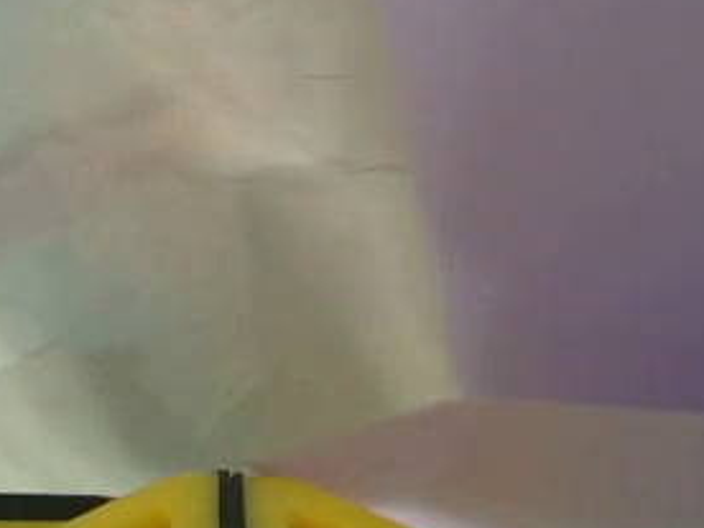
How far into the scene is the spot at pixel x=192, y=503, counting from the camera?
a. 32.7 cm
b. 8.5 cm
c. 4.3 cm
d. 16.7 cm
b. 8.5 cm
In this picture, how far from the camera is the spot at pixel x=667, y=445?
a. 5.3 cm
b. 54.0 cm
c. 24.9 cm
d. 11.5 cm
d. 11.5 cm
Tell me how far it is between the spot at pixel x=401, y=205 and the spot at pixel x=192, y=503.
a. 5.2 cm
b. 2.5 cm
a. 5.2 cm
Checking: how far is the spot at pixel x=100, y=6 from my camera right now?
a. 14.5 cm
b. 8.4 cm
a. 14.5 cm
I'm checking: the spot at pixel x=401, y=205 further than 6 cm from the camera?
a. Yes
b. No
a. Yes
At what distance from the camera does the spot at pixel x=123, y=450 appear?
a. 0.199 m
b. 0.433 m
a. 0.199 m
